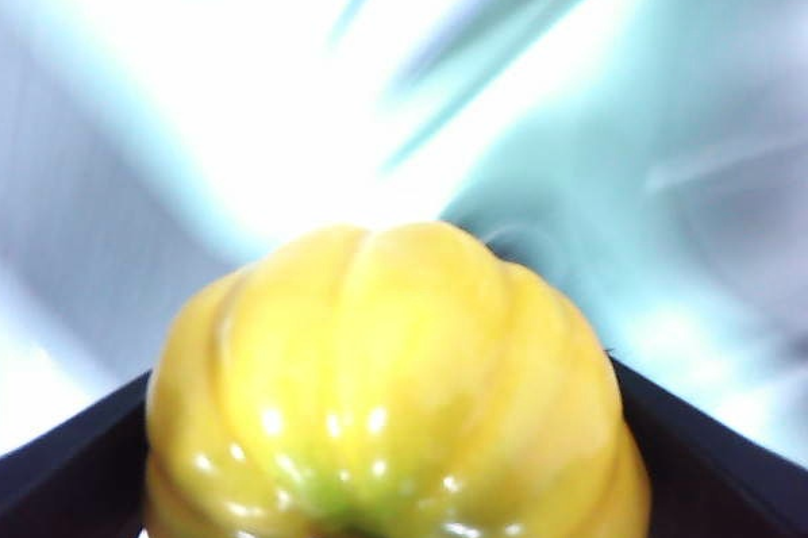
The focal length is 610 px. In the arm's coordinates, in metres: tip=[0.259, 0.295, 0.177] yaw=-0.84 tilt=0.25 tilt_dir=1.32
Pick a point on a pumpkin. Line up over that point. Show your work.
Pumpkin: at (395, 402)
Going straight down, the gripper lands at: (391, 375)
Gap right in the image ≈ 0.006 m
Gap up in the image ≈ 0.015 m (measured parallel to the ground, though from here the point appears below the landing spot)
Image right, in the arm's axes = (cos(yaw), sin(yaw)) = (cos(-0.84), sin(-0.84)) = (0.667, -0.745)
Image up, in the arm's axes = (-sin(yaw), cos(yaw)) = (0.745, 0.667)
Move = gap right * image right + gap up * image up = 0.006 * (0.667, -0.745) + 0.015 * (0.745, 0.667) = (0.015, 0.006) m
New position = tip + move = (0.259, 0.295) + (0.015, 0.006) = (0.274, 0.301) m
Distance to move = sqrt(0.015^2 + 0.006^2) = 0.016 m
Lined up to begin with (within 0.02 m)? 0.016 < 0.02, so yes
